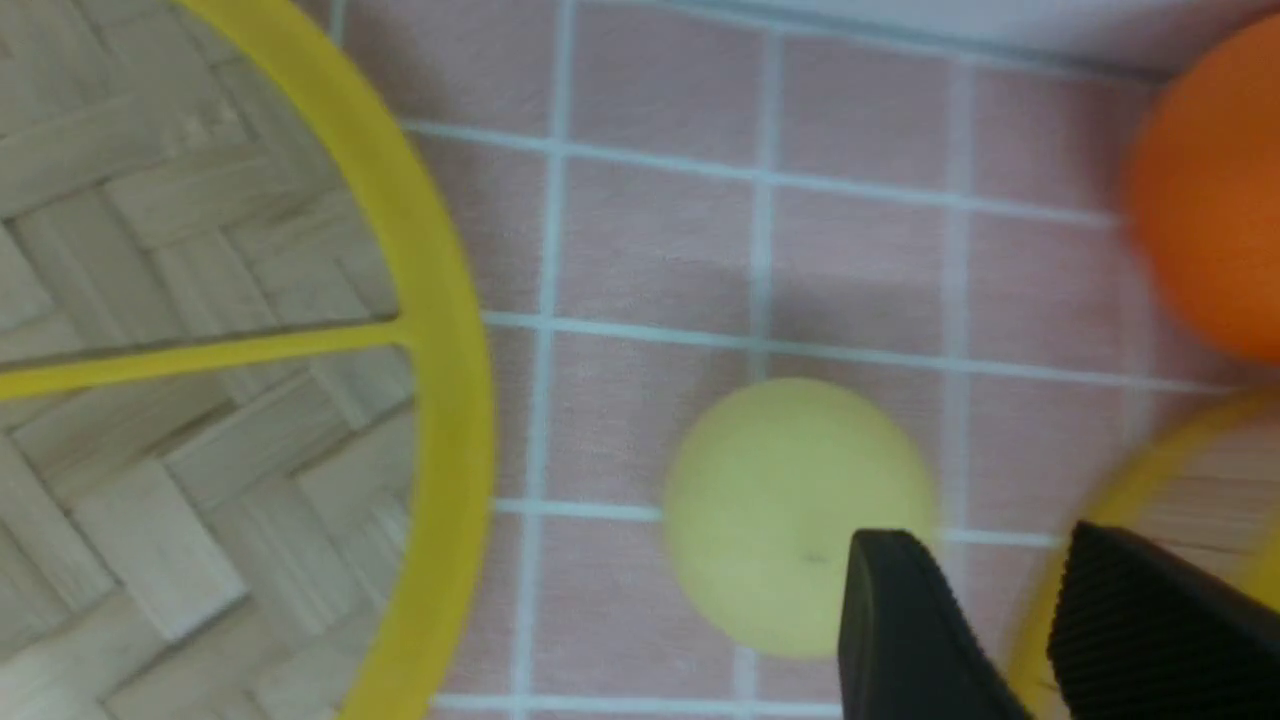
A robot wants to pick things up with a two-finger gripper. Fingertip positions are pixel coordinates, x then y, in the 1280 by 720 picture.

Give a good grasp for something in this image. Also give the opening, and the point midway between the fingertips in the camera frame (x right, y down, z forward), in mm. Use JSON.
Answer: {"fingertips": [[760, 701], [789, 329]], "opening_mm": 79, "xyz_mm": [28, 30, 193]}

